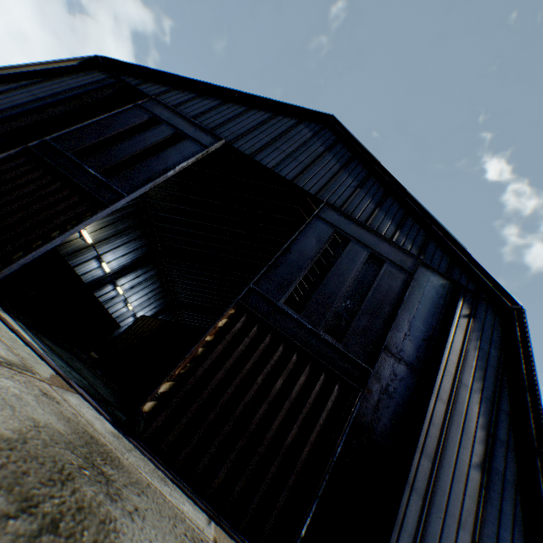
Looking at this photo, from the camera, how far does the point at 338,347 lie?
831 centimetres

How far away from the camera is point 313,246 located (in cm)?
1035

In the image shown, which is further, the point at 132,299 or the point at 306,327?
the point at 132,299

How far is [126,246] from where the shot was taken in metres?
25.7

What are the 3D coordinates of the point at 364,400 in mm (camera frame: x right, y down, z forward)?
(2671, 3719, 7805)

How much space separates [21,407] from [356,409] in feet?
23.3

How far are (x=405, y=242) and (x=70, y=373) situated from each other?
12875mm

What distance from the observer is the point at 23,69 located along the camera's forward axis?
12.9 meters

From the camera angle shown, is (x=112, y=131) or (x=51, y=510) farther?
(x=112, y=131)

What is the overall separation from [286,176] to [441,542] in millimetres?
12878

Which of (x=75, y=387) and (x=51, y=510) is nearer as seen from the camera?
(x=51, y=510)

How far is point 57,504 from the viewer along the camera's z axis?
2.43 meters

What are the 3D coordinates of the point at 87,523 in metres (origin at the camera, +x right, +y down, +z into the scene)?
(-1.68, 2.30, 2.48)

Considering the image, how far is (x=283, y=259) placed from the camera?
9.78 meters

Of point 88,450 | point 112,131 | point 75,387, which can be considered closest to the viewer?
point 88,450

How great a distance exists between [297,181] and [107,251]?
2012 cm

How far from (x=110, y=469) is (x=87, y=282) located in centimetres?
2646

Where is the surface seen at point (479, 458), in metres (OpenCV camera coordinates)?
(5.79, 5.20, 7.55)

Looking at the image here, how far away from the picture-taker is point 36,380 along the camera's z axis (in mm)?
4777

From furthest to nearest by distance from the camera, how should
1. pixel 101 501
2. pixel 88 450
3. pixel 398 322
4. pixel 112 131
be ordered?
pixel 112 131, pixel 398 322, pixel 88 450, pixel 101 501

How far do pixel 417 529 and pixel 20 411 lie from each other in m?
8.51

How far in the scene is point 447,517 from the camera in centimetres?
670

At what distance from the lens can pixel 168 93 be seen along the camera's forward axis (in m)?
14.4
